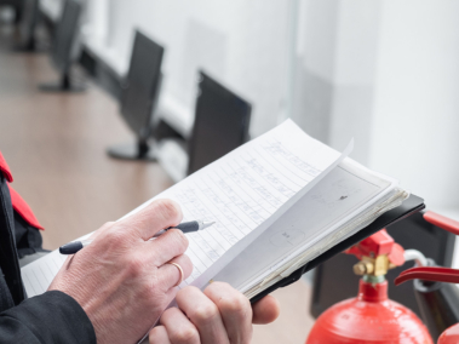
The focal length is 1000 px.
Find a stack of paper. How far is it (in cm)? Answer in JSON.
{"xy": [254, 225], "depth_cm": 80.2}
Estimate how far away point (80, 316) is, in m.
0.758
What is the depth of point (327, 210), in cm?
78.9
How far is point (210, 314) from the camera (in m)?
0.756
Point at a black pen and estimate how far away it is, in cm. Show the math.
Location: (181, 227)
Opposite edges: (59, 250), (214, 222)
Apparent size = √((214 − 59)² + (250 − 222)²) = 158 px
Real size ≈ 13.0 cm
Depth = focal length × real size / apparent size = 1000 × 13.0 / 158 = 82.3 cm
